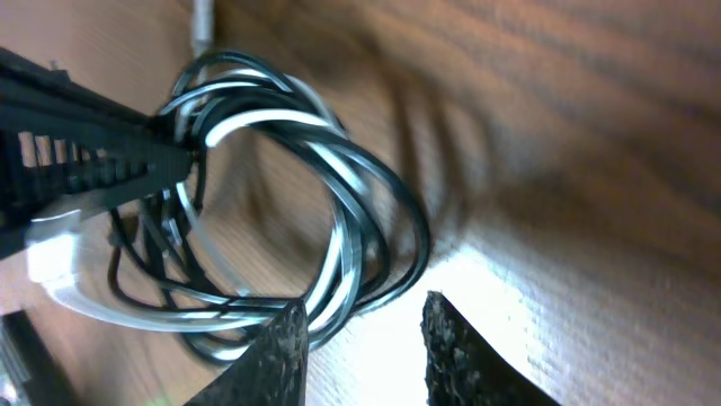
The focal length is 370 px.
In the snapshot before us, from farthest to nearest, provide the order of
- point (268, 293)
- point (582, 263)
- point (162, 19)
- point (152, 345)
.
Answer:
point (152, 345), point (162, 19), point (268, 293), point (582, 263)

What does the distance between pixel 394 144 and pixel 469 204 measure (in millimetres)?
36

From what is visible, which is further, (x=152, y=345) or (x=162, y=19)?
(x=152, y=345)

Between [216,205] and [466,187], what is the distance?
0.140 metres

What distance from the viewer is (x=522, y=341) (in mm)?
121

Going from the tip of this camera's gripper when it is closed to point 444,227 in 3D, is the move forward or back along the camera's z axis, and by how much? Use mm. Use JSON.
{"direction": "forward", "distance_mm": 37}

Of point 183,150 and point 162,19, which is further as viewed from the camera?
point 162,19

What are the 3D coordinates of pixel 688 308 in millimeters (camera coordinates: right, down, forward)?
(88, 28, 96)

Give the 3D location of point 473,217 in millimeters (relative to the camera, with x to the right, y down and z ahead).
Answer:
(40, 5, 126)

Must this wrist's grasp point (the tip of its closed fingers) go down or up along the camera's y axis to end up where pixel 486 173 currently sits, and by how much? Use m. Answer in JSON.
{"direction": "up", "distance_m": 0.044}

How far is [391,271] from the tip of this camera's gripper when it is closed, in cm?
5.3

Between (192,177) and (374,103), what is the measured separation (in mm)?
106

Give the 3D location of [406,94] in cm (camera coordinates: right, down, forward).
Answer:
(1.8, -4.0, 13.5)

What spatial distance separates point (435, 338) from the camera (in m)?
0.081

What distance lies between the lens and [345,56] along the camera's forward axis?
0.148m

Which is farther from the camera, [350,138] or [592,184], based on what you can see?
[350,138]

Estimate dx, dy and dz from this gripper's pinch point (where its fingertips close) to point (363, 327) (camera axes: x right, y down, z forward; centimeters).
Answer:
(0.3, 1.9, 6.1)

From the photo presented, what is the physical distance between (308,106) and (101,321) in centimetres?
30.5

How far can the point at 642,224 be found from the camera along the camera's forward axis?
0.328 ft

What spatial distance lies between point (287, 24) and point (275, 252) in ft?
0.349

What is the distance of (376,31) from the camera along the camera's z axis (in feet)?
0.457

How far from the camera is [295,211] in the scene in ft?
0.561

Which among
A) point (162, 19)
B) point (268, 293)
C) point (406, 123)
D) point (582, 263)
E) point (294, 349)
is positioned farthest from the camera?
point (162, 19)

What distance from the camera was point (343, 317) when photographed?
128 mm

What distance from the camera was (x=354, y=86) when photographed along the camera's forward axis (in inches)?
5.80

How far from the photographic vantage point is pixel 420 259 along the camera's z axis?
134 mm

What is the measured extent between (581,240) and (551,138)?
0.032 meters
